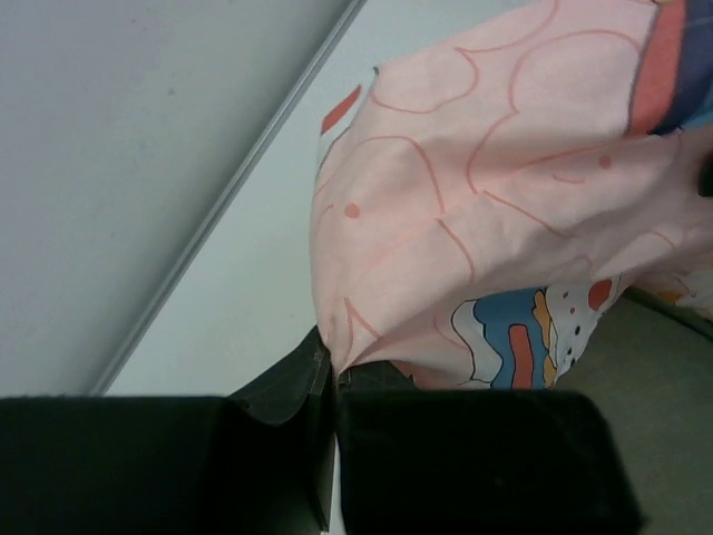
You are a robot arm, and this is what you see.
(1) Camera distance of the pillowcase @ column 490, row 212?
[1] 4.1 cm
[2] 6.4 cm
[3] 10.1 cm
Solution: [3] 10.1 cm
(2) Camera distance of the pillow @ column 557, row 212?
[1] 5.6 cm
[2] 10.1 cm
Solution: [2] 10.1 cm
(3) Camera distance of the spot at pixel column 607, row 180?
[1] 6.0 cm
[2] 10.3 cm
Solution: [2] 10.3 cm
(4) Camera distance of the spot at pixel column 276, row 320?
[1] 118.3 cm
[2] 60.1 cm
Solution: [2] 60.1 cm
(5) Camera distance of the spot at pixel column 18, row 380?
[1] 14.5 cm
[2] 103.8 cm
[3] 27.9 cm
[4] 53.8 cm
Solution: [4] 53.8 cm
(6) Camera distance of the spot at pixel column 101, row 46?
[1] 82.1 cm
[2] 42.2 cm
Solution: [2] 42.2 cm
